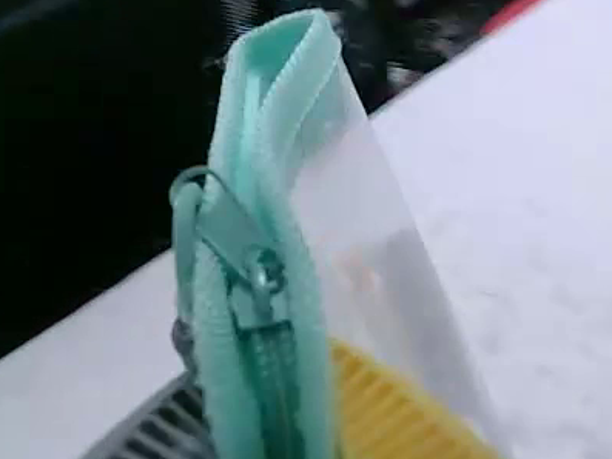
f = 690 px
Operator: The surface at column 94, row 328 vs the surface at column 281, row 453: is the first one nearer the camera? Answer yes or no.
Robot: No
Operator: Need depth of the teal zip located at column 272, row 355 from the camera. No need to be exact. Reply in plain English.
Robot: I'd estimate 0.11 m.
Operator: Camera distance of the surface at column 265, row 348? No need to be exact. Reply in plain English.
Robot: Around 0.11 m.
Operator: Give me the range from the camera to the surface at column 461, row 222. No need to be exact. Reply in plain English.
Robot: Depth: 0.43 m.
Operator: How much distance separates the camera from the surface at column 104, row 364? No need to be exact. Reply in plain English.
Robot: The depth is 0.47 m.
